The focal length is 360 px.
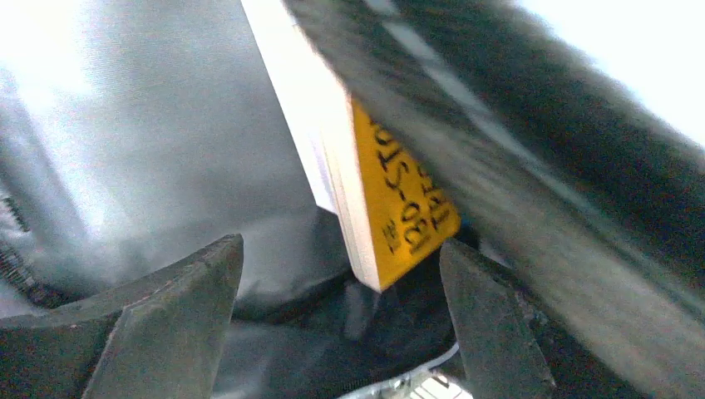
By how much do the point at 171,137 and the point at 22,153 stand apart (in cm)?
5.9

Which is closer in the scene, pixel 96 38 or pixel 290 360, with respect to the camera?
pixel 96 38

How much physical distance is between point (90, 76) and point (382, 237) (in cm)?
15.4

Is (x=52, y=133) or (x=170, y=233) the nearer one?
(x=52, y=133)

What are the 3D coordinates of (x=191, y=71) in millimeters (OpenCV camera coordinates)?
(-79, -67, 182)

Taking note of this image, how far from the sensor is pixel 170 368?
0.089 meters

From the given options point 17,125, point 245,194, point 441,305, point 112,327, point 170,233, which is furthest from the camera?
point 441,305

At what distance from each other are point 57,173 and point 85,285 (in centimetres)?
5.7

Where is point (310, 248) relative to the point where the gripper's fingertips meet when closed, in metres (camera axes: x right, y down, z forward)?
(-0.023, 0.015, 0.107)

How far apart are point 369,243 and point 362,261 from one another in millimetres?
17

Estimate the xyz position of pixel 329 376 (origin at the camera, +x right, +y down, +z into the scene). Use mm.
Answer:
(-9, 99, 203)

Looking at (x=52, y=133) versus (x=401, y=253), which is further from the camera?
(x=401, y=253)

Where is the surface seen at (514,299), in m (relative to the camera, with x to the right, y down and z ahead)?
(0.040, 0.023, 0.086)

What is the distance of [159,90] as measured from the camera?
0.175 m

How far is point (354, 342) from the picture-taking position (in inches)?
9.53

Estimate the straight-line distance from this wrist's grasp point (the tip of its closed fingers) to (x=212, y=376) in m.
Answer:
0.066

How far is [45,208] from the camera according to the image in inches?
6.21

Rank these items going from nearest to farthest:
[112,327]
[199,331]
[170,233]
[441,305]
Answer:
[112,327]
[199,331]
[170,233]
[441,305]

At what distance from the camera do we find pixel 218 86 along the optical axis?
0.631 feet

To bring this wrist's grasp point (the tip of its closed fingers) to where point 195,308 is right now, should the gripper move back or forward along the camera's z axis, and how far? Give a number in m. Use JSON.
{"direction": "back", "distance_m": 0.047}

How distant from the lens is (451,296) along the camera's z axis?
0.134 meters

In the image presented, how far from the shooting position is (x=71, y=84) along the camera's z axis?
15.4cm

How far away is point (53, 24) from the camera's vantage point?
0.476ft

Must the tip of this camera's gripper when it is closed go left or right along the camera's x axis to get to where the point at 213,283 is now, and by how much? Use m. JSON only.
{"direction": "left", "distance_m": 0.041}

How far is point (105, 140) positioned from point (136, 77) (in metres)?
0.033

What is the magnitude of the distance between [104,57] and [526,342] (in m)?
0.194

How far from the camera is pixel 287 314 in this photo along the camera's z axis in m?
0.257
